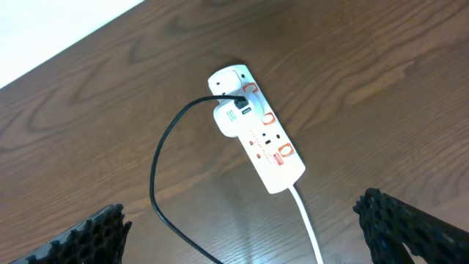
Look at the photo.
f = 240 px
the socket at column 267, row 143 left-right relation to gripper: right
the socket at column 267, row 143 forward separation from the jaw tips along the gripper's axis (mm): 245
